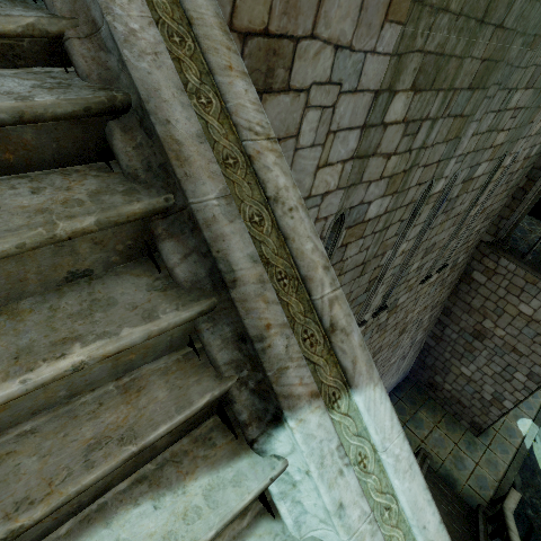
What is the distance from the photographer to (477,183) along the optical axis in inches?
291

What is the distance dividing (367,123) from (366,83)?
426 mm

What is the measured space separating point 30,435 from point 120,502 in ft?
1.24

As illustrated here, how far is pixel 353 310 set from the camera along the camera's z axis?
7.06 meters

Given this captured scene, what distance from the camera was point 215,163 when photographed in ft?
4.82

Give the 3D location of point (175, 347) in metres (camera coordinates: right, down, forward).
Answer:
(-0.38, 0.32, 1.48)

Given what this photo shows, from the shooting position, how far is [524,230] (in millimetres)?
14840

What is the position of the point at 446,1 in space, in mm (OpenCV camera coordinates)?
(1565, -2361, 3233)

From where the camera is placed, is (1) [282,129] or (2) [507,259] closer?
(1) [282,129]

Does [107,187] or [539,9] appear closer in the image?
[107,187]

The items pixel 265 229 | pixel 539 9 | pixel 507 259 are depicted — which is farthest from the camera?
pixel 507 259

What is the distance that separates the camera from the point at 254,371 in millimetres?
1444

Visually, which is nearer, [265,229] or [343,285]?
[265,229]

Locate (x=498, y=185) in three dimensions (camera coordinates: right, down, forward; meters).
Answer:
(5.72, -2.11, 8.82)

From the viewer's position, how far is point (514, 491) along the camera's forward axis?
37.8 ft

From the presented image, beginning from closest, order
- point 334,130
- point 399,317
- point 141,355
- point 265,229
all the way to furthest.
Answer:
1. point 141,355
2. point 265,229
3. point 334,130
4. point 399,317

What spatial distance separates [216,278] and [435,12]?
3.37 m

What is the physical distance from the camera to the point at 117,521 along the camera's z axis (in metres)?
1.20

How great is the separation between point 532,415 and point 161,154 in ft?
66.1

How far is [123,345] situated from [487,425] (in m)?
16.7

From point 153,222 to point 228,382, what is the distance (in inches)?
27.5

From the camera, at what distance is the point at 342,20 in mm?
2605

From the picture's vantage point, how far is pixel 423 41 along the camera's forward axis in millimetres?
3370
